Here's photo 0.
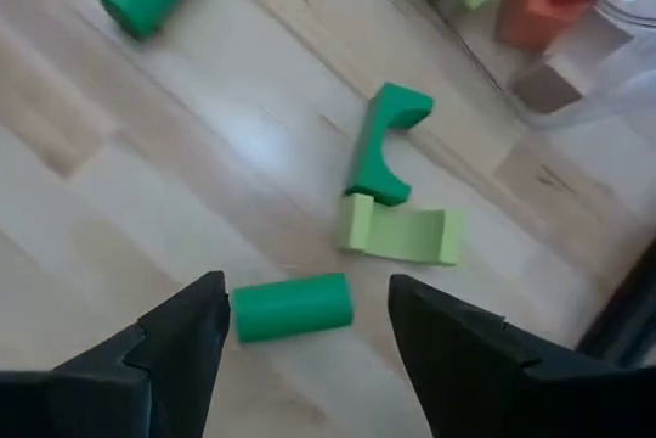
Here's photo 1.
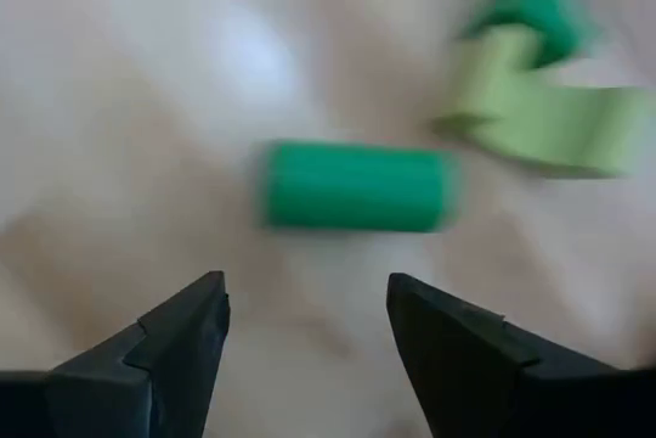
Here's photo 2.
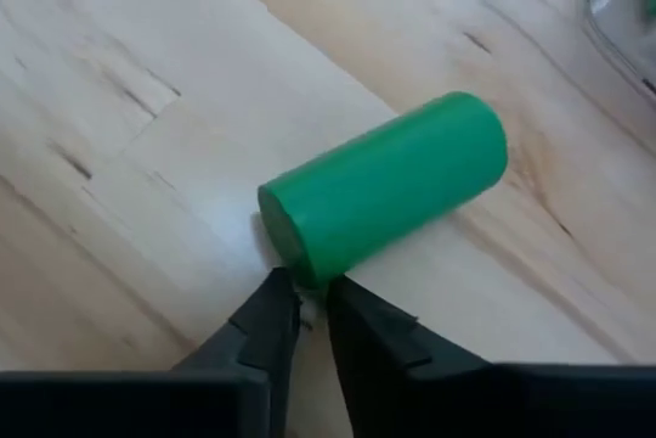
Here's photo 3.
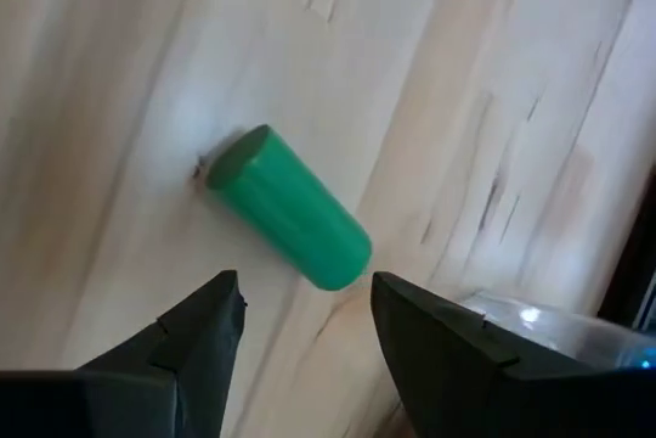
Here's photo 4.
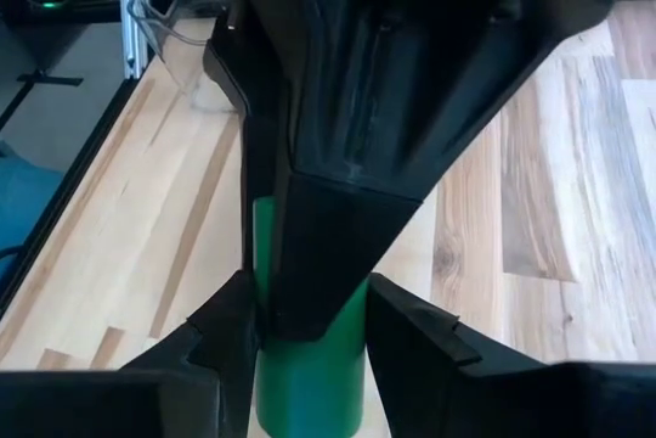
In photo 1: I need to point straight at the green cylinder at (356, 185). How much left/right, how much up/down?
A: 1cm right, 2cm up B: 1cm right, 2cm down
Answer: A
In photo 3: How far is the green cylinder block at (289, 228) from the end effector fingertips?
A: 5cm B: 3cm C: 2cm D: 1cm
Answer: B
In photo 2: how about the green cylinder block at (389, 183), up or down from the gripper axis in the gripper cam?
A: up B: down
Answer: A
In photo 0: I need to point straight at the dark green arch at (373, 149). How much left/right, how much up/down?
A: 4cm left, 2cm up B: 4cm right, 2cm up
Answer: B
